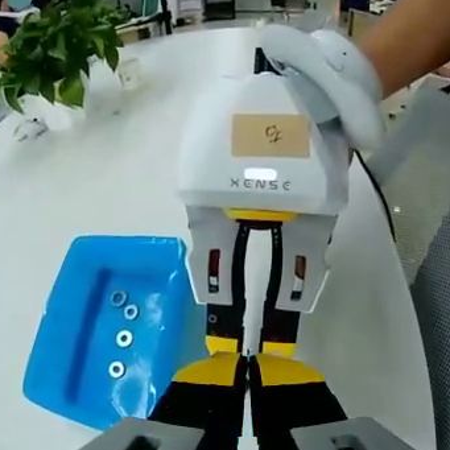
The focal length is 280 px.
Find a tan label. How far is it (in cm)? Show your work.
Position in the image: (259, 135)
Endpoints: (232, 135), (309, 135)
Apparent size = 309 - 232 = 77 px
Physical size ≈ 2.5 cm
Depth = focal length * physical size / apparent size = 280 * 2.5 / 77 = 9.1 cm
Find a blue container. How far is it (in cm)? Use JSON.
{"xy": [69, 378], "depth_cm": 19.2}
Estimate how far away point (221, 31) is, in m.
1.25
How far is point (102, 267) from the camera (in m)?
0.27
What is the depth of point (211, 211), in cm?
15.3
